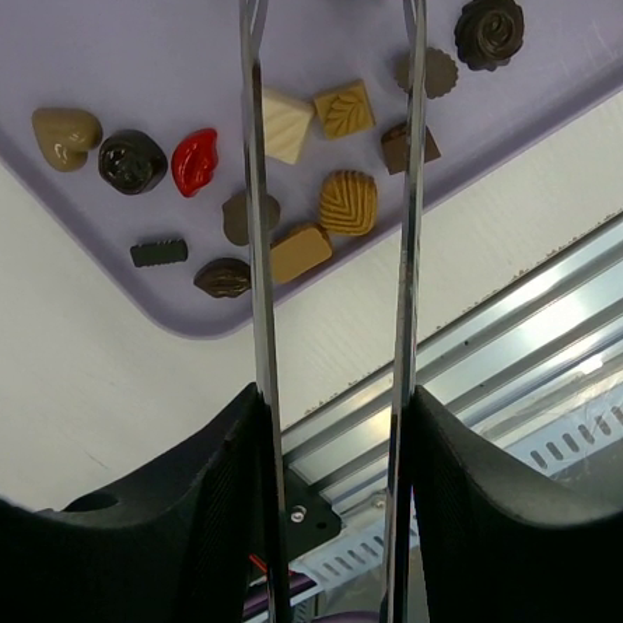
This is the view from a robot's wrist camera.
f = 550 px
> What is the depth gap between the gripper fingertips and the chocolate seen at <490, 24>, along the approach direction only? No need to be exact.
Roughly 0.15 m
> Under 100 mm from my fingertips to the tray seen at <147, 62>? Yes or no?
No
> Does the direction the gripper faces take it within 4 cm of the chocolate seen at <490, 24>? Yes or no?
No
